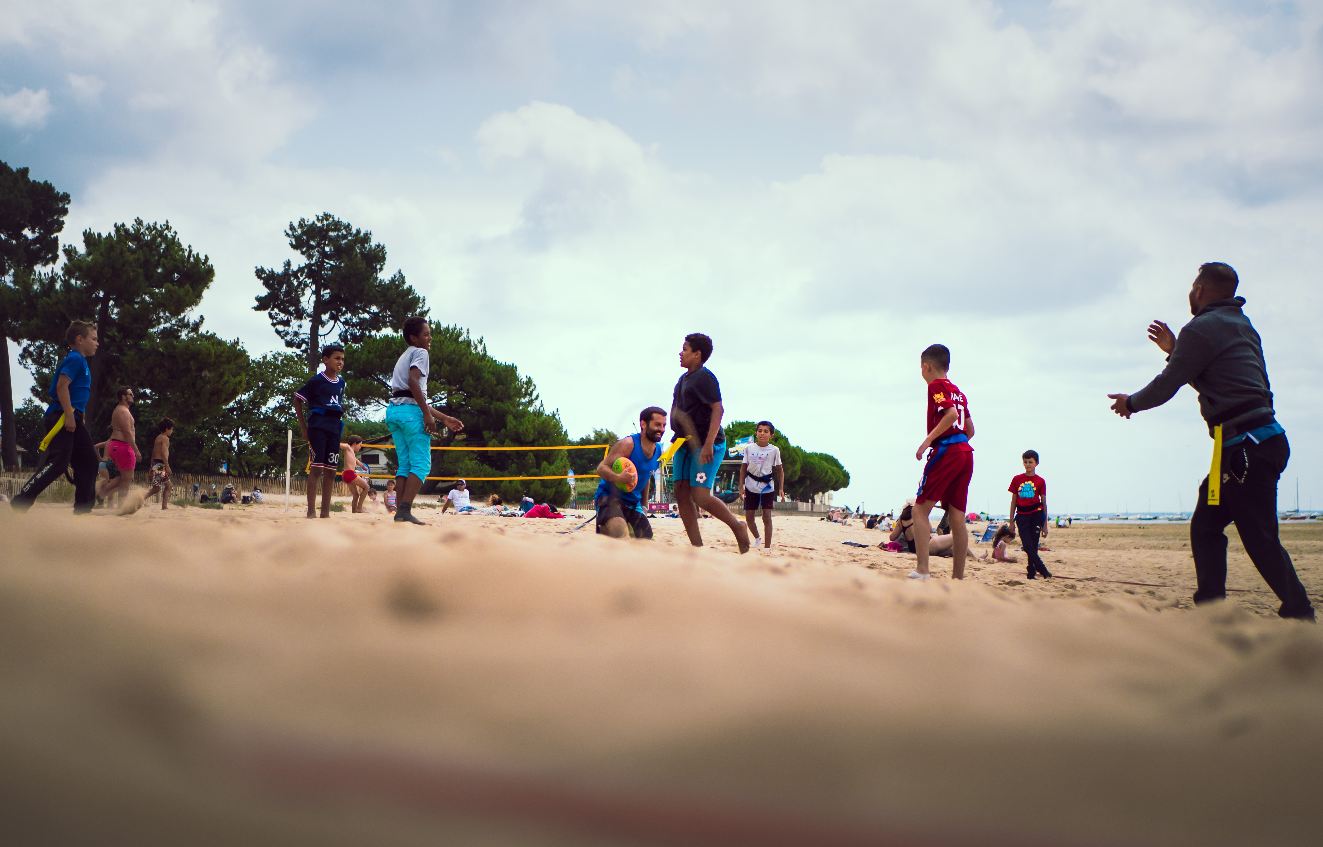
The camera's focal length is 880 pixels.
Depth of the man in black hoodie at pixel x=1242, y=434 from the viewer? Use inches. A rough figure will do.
161 inches

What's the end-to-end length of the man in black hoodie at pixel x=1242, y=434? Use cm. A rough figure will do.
168 centimeters

